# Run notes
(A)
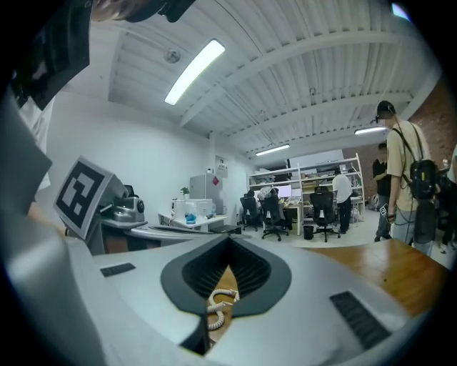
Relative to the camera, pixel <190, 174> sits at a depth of 2.37 m.
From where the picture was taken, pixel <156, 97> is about 1.48 m away.
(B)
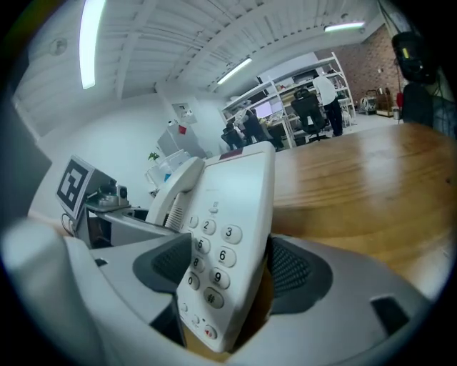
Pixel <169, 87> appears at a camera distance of 1.85 m.
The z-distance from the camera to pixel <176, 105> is 1.99 m.
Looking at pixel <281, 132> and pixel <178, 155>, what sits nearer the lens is pixel <178, 155>.
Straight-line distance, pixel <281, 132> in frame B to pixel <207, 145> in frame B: 2.06 m.
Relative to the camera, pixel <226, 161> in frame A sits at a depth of 3.08 m.
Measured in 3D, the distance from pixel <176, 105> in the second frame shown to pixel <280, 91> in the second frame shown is 2.65 m.
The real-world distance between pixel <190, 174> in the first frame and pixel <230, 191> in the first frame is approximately 1.29 m.
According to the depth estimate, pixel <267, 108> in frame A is 2.04 m from the camera.
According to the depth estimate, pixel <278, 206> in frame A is 2.15 m from the camera.
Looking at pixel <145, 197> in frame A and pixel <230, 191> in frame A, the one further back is pixel <230, 191> in frame A.
